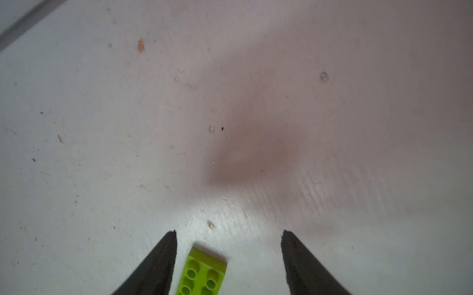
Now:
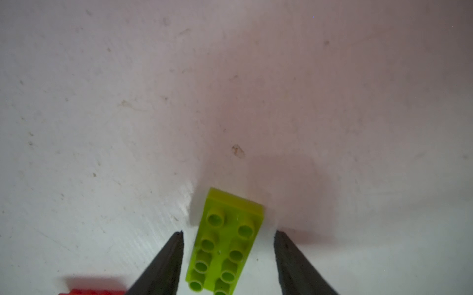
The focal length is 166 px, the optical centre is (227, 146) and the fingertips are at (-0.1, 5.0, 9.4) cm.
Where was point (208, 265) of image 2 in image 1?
out of view
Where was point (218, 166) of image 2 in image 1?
[198, 233]
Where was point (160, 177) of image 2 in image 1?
[158, 235]
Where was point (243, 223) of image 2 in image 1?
[209, 278]
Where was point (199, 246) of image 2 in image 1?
[180, 290]
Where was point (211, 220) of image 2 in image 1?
[189, 273]
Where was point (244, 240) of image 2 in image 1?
[210, 290]
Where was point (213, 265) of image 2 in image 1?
out of view
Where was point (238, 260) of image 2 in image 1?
out of view
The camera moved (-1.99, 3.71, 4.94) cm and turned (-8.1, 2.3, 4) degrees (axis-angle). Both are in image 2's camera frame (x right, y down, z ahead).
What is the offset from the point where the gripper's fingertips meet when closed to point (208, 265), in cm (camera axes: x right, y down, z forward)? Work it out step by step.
Same point in image 1: out of view, so can't triangulate
Depth: about 9.4 cm
Right of the camera: about -1.1 cm
Down from the camera: about 6.4 cm
From the fingertips = (right, down, depth) - fingertips = (-1.1, 6.4, 9.4) - (-0.1, 5.0, 9.4) = (-1.0, 1.4, 0.0) cm
If I closed now, would that point be between the fingertips? maybe
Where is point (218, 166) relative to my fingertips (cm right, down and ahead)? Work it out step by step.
Same point in image 1: (198, 233)
Lens distortion: small, but non-square pixels can throw off triangulation
Depth: about 9.1 cm
Right of the camera = (x - centre x) * depth / focal length = (218 - 227) * 9.1 / 166 = -0.5 cm
Down from the camera = (y - centre y) * depth / focal length = (166 - 146) * 9.1 / 166 = 1.1 cm
From the fingertips = (right, down, depth) - fingertips = (-0.5, 1.1, 9.1) - (-0.1, 5.0, 9.4) = (-0.4, -3.9, -0.3) cm
If I closed now, would that point be between the fingertips? no
